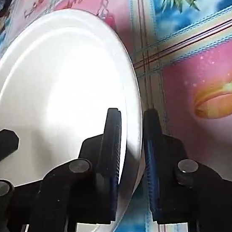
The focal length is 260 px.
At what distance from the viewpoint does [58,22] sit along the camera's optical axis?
150mm

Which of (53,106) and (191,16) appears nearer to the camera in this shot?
(191,16)

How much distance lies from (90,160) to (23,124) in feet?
0.401

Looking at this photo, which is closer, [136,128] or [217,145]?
[136,128]

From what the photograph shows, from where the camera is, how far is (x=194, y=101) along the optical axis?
140 millimetres

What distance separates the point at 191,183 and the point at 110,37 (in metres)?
0.076

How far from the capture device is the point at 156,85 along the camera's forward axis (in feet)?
0.528

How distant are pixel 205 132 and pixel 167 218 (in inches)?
2.72

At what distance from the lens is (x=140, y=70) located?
17.3 centimetres

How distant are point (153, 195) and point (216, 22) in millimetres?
111

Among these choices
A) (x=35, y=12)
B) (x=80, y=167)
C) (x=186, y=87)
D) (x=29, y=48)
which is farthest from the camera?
(x=35, y=12)

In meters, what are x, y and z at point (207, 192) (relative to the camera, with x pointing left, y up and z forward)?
(-0.026, -0.023, 0.070)

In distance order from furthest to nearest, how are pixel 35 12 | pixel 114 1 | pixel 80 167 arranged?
pixel 35 12
pixel 114 1
pixel 80 167

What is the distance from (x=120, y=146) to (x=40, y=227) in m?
0.049

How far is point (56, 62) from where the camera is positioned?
0.580ft

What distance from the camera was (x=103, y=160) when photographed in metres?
0.089

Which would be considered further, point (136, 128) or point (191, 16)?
point (191, 16)

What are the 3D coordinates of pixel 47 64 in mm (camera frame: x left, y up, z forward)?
(50, 36, 180)

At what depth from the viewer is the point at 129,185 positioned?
9.7 centimetres

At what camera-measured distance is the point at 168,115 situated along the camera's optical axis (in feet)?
0.492

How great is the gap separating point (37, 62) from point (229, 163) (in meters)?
0.142

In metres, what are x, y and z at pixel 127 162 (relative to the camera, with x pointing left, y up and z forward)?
(-0.004, -0.018, 0.099)

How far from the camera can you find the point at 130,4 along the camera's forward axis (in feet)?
0.651
